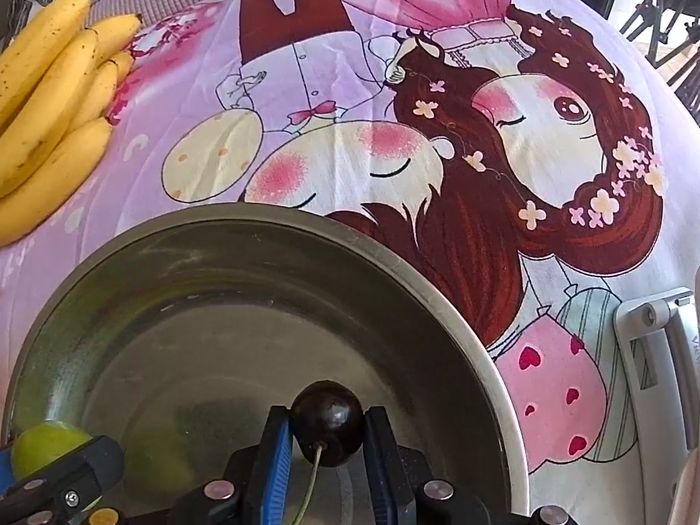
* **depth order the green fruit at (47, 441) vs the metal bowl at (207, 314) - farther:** The metal bowl
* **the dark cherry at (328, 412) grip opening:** 2.2 centimetres
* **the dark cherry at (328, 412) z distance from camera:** 11.0 centimetres
